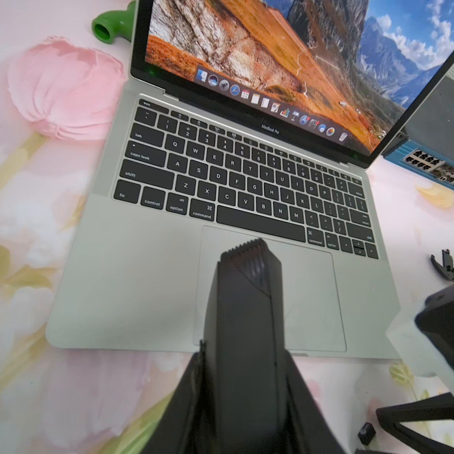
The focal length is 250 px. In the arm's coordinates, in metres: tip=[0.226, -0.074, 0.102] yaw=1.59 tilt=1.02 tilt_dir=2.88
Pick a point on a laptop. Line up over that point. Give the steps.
Laptop: at (134, 283)
Spot straight below the gripper: (184, 365)
Error right in the image ≈ -0.040 m
Error up in the image ≈ 0.047 m
Image right, in the arm's axes = (cos(yaw), sin(yaw)) = (cos(1.59), sin(1.59)) = (-0.019, 1.000)
Image up, in the arm's axes = (-sin(yaw), cos(yaw)) = (-1.000, -0.019)
Move = error right × image right + error up × image up = -0.040 × (-0.019, 1.000) + 0.047 × (-1.000, -0.019) = (-0.046, -0.041) m
Goal = tip + move = (0.226, -0.074) + (-0.046, -0.041) = (0.180, -0.115) m
Distance to move = √((-0.046)² + (-0.041)²) = 0.062 m
Lined up before the move (within 0.02 m)? 0.062 ≥ 0.02, so no
